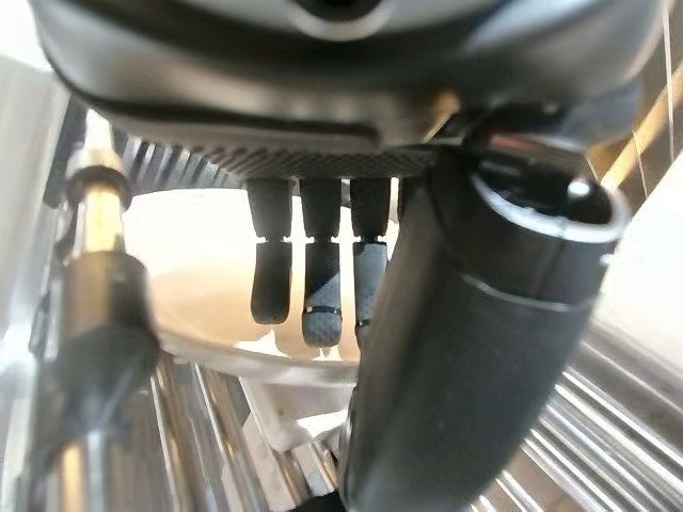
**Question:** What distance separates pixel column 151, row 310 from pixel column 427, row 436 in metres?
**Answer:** 0.063

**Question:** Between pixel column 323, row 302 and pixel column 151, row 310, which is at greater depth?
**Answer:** pixel column 323, row 302

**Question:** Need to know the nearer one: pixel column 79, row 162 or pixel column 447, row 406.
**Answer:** pixel column 447, row 406

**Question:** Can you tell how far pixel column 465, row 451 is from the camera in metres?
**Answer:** 0.072

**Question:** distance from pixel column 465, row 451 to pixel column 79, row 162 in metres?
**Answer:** 0.122

